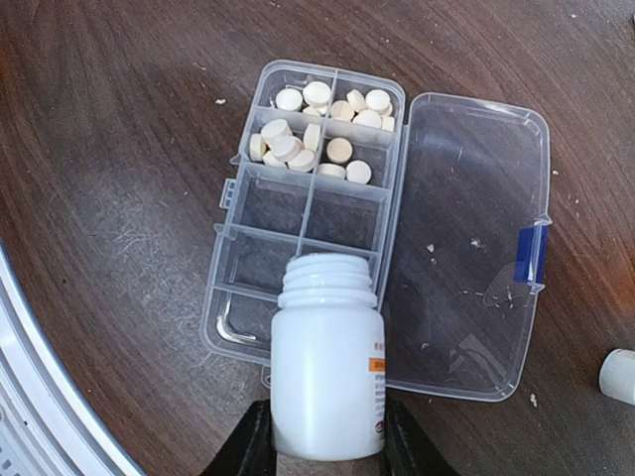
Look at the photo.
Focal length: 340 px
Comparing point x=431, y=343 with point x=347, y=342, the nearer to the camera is point x=347, y=342.
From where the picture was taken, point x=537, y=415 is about 140 mm away.
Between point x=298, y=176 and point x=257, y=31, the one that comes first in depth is point x=298, y=176.
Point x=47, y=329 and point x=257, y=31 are 198 mm apart.
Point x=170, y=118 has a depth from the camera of 149 mm.
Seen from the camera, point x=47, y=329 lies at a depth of 134 mm.
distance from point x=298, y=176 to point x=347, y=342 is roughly 75 mm
